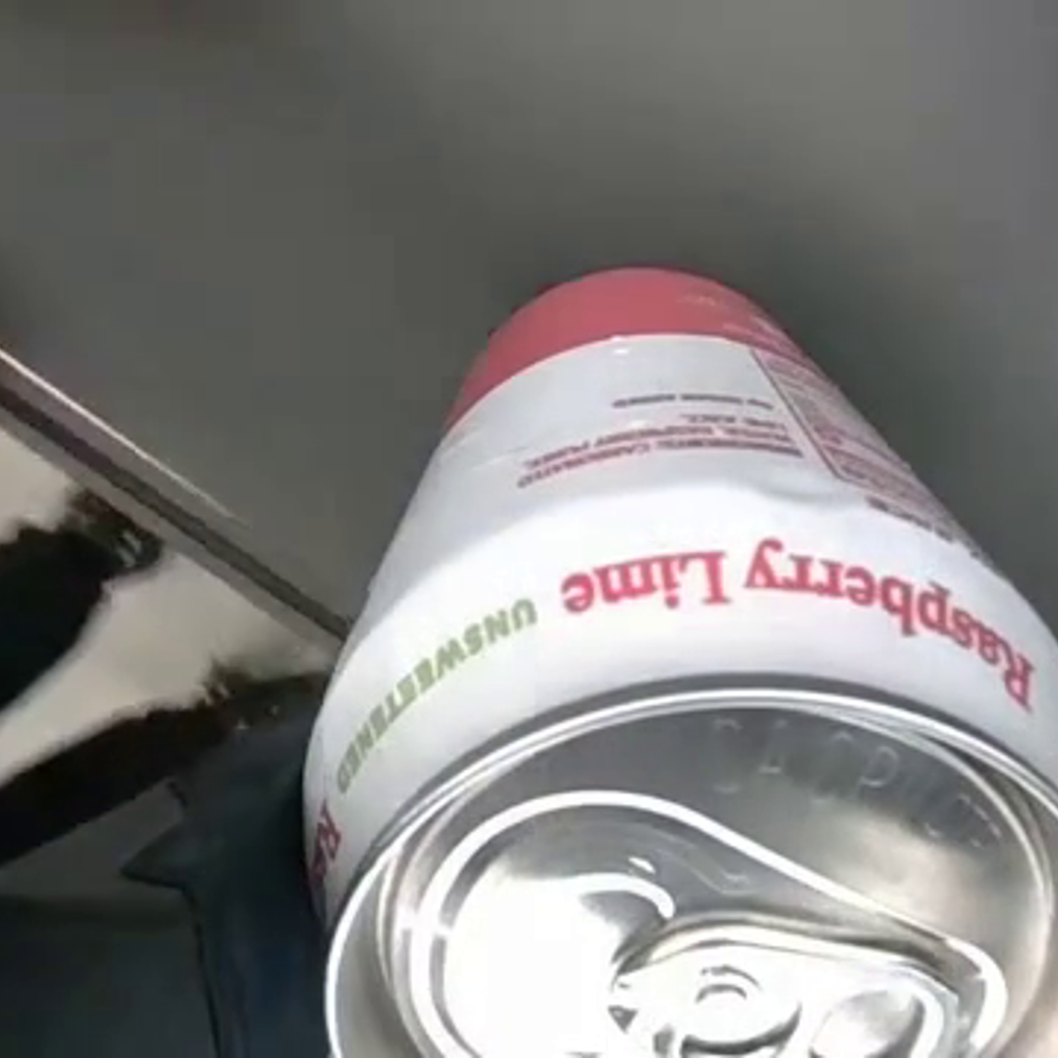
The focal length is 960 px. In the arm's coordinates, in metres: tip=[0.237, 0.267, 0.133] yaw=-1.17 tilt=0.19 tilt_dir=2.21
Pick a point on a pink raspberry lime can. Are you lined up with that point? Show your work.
Pink raspberry lime can: pixel (715, 733)
Spot straight below the gripper: (675, 697)
Offset right in the picture ~ 0.005 m
Offset up in the picture ~ 0.023 m, after correcting for the viewing angle (in raw pixels, the point is below the landing spot)
Picture right, in the arm's axes = (cos(yaw), sin(yaw)) = (cos(-1.17), sin(-1.17)) = (0.390, -0.921)
Picture up, in the arm's axes = (-sin(yaw), cos(yaw)) = (0.921, 0.390)
Move = offset right * picture right + offset up * picture up = 0.005 * (0.390, -0.921) + 0.023 * (0.921, 0.390) = (0.023, 0.004) m
Goal = tip + move = (0.237, 0.267) + (0.023, 0.004) = (0.260, 0.271) m
Length of the move = sqrt(0.023**2 + 0.004**2) = 0.023 m
Lined up (within 0.02 m)? 0.023 >= 0.02, so no
